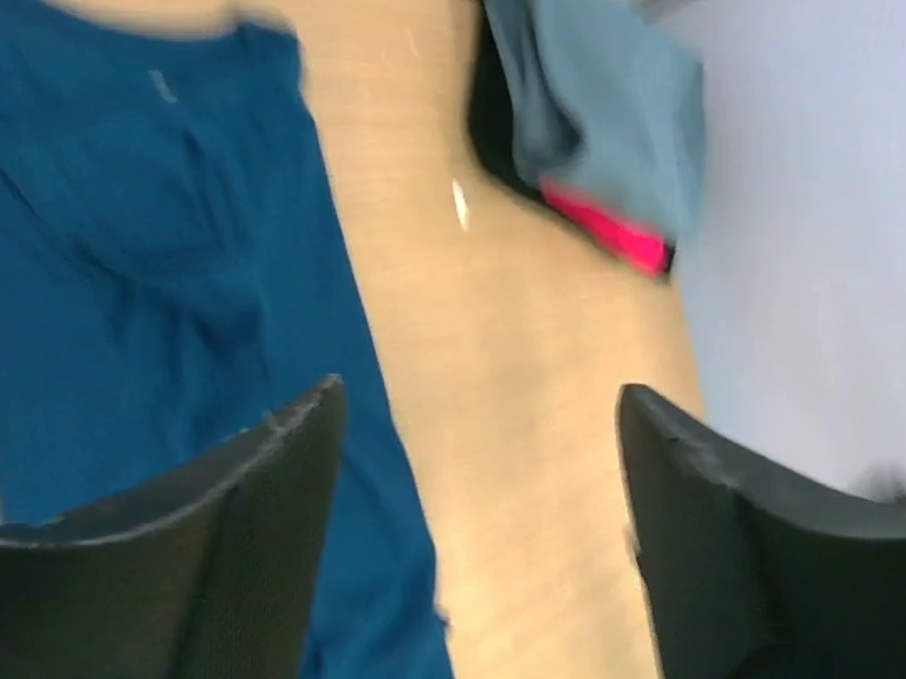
**Would nudging the camera leftward bring the blue cloth at pixel [160, 287] closer to the middle of the view?**
Yes

**Moving sideways, through which edge could the blue cloth at pixel [160, 287] leave the frame after the shorter trip: left or right?**
Left

